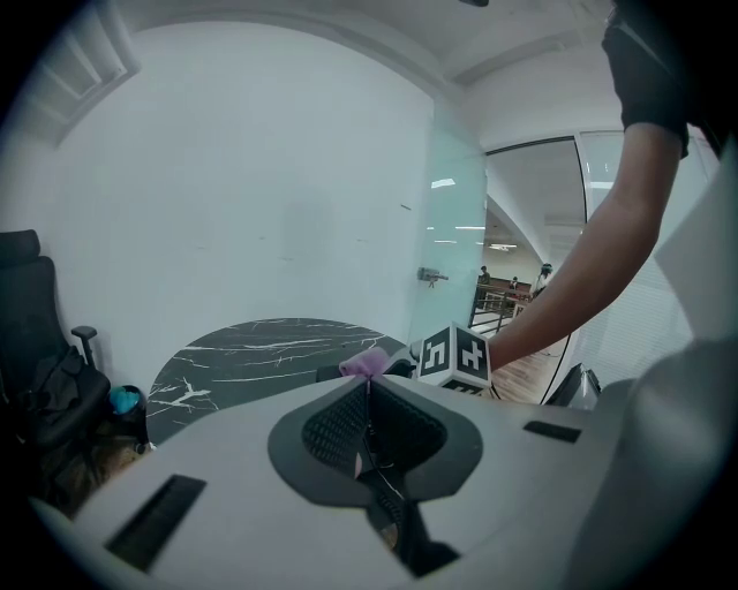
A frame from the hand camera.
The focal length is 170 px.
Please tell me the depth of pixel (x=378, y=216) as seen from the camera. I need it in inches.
35.8 inches.
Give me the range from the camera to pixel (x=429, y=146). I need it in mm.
951 millimetres.
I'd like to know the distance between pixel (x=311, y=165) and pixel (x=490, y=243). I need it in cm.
450.3 centimetres.
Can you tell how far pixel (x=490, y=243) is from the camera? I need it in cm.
370.9 centimetres.
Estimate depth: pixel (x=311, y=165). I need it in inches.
27.6 inches.
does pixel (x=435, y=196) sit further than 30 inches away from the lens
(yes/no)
Yes.
